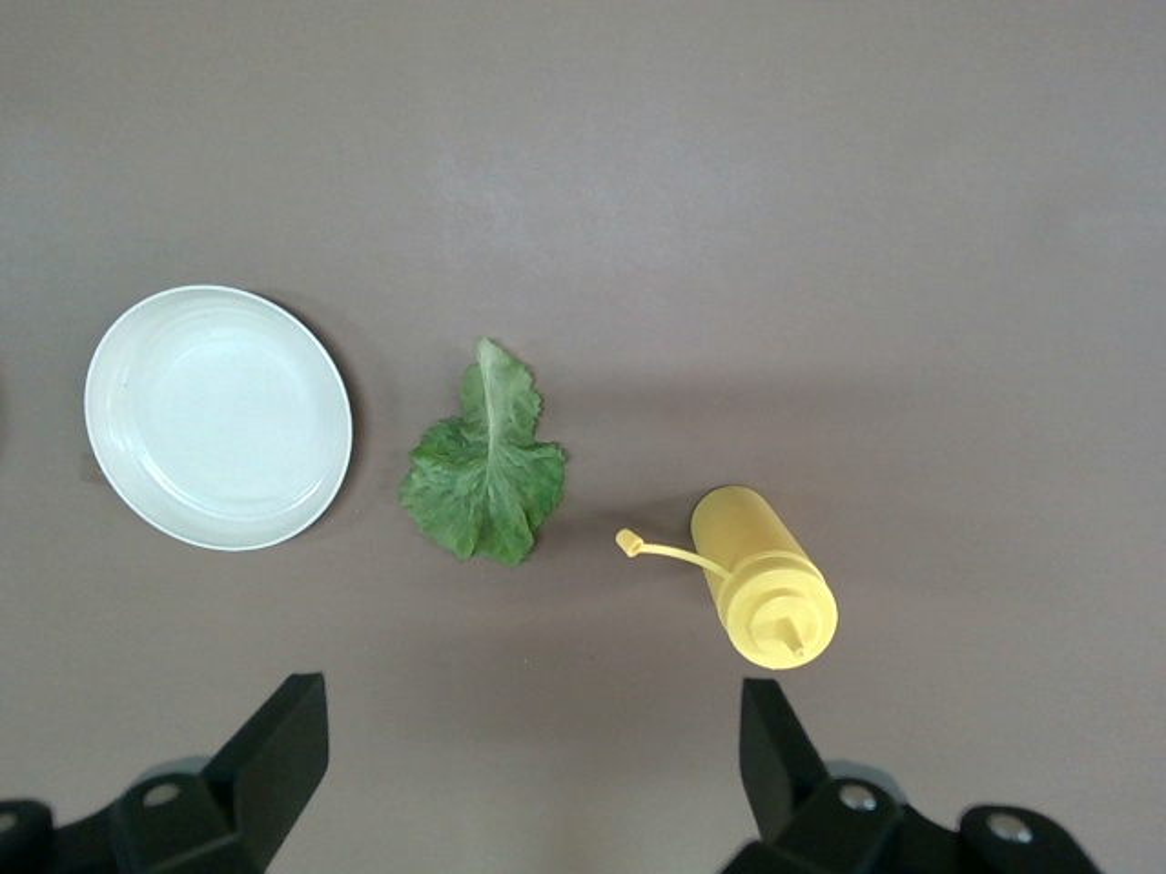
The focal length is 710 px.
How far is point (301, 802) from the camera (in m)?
0.135
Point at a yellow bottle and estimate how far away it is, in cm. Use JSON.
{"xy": [771, 596], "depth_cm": 38.1}
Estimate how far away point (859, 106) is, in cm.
48.5
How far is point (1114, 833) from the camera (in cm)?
60.1
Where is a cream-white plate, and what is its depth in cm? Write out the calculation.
Pixel: (215, 401)
Edges: (120, 318), (318, 516)
Span in pixels = sqrt((318 - 120)^2 + (516 - 318)^2) = 280 px
True span ≈ 20.0 cm
Distance = focal length * true span / span in pixels = 710 * 20.0 / 280 = 50.7 cm
